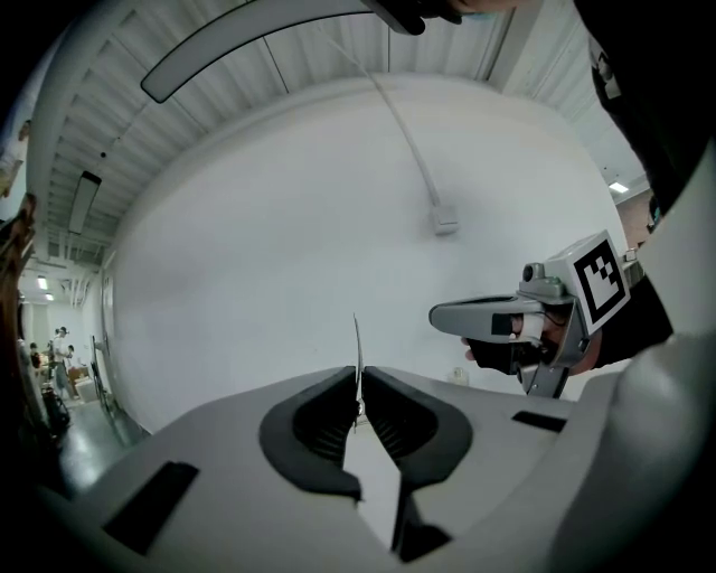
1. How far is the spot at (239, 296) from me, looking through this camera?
The spot at (239, 296) sits about 59.9 centimeters away.
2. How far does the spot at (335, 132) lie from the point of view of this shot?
63.1 centimeters.
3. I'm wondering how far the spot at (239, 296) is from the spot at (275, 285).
It's about 17.8 centimeters.
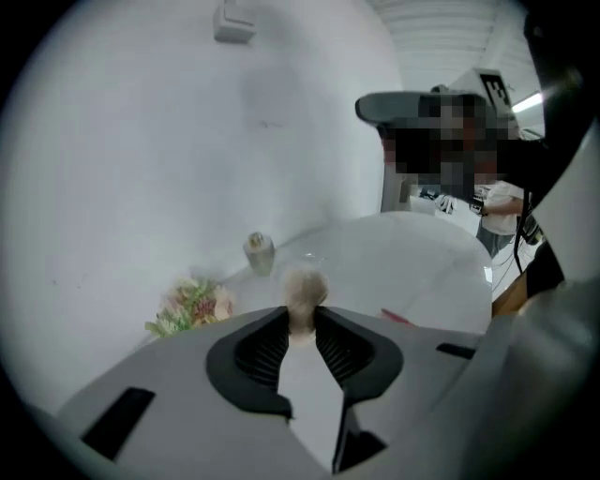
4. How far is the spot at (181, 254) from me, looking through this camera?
The spot at (181, 254) sits about 23.1 centimeters away.
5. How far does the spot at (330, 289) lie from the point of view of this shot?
27.2 centimeters.
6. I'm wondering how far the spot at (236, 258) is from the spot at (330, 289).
It's about 22.7 centimeters.
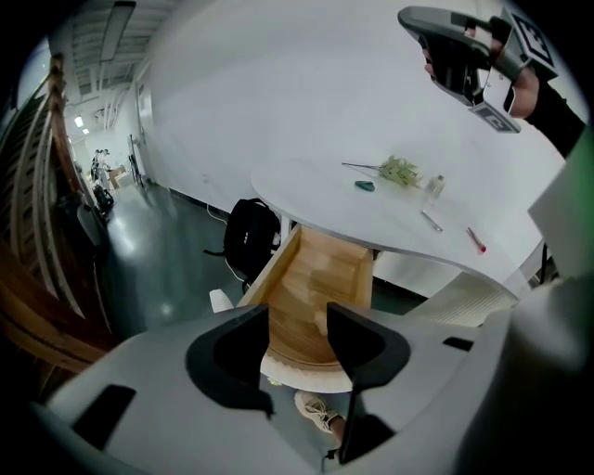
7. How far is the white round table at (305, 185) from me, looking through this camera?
The white round table at (305, 185) sits about 30.0 centimeters away.
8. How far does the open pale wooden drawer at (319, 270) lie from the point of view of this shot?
40.8 centimeters.
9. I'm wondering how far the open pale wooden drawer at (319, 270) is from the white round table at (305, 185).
It's about 24.7 centimeters.
